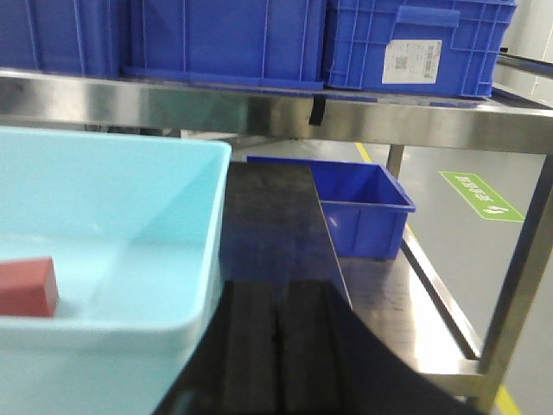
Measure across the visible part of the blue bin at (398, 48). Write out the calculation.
Actual size ≈ 30.5 cm
Endpoints: (325, 48), (498, 48)
Apparent size = 498 − 325 = 173 px
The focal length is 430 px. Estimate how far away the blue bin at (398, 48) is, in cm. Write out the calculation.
Depth = focal length × actual size / apparent size = 430 × 30.5 / 173 = 75.8 cm
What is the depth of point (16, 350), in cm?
17.1
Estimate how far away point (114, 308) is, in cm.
31.9
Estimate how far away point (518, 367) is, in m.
1.40
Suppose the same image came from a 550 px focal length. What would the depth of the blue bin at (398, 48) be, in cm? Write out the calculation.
Depth = focal length × actual size / apparent size = 550 × 30.5 / 173 = 97.0 cm
